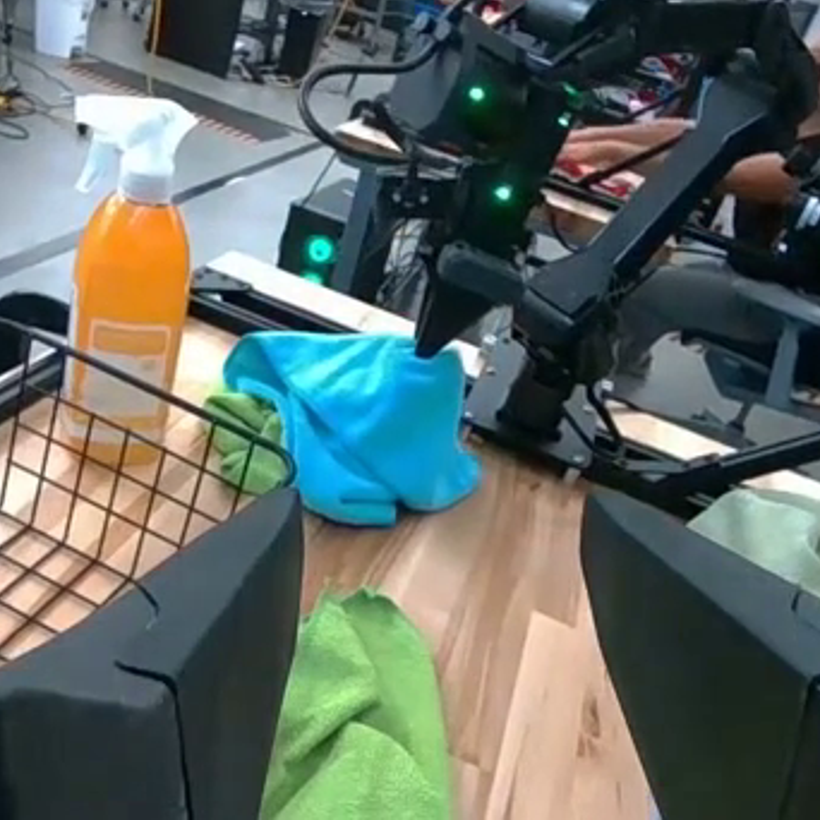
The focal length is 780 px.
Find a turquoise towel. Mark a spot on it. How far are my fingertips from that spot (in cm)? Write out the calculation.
Where the fingertips would meet: at (453, 531), depth: about 11.0 cm
Turquoise towel: at (368, 399), depth: about 58.8 cm
Forward = object depth - fingertip depth = 58.8 - 11.0 = 47.8 cm
Right of the fingertips: about -2.0 cm
Down from the fingertips: about -1.6 cm
Total distance = sqrt(forward^2 + right^2 + down^2) = sqrt(47.8^2 + (-2.0)^2 + (-1.6)^2) = 47.9 cm
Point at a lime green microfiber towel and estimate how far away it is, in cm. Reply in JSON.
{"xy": [358, 761], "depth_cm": 37.4}
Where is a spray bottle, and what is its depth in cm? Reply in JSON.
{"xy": [133, 243], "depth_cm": 49.6}
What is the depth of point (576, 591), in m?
0.595
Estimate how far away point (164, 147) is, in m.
0.487
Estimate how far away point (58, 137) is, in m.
3.871
